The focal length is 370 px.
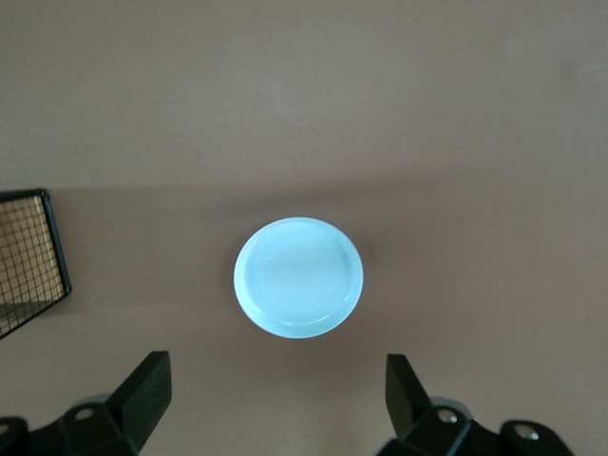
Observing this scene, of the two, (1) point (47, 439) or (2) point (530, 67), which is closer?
(1) point (47, 439)

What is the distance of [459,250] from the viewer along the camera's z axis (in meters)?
0.542

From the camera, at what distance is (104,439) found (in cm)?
9.5

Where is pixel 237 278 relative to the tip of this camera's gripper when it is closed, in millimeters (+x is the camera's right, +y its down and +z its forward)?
(-88, 11, 367)

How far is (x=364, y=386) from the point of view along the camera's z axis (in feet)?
1.942

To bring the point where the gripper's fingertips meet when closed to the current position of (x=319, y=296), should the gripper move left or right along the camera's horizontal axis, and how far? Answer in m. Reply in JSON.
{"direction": "right", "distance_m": 0.031}

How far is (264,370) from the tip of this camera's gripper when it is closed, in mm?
453

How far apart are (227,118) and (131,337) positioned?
14.28 inches

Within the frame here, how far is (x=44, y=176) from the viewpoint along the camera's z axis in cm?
50.4

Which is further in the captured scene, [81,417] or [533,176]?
[533,176]

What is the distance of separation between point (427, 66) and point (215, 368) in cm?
53.9

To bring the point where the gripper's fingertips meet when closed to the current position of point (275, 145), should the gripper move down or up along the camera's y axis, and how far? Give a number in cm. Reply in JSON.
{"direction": "up", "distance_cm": 17.4}

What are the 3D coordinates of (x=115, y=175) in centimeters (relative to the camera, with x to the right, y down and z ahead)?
(-26.4, -7.5, 50.6)

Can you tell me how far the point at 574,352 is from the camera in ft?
1.925

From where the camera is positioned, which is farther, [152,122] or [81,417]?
[152,122]

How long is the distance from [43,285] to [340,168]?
444 millimetres

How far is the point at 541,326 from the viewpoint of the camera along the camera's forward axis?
0.574 metres

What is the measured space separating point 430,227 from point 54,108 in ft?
1.776

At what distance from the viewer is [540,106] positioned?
0.498 m

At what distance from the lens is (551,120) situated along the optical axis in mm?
502

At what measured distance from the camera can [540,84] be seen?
0.491m

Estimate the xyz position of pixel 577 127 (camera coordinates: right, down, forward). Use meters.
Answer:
(0.376, -0.141, 0.505)

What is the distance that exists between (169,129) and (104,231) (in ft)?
0.576

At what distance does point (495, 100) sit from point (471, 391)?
17.88 inches

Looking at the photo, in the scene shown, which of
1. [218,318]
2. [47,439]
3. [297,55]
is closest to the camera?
[47,439]

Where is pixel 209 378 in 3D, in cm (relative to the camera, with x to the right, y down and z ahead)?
(-15.4, 23.7, 58.2)

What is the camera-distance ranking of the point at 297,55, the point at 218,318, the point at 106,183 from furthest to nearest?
the point at 218,318 → the point at 106,183 → the point at 297,55
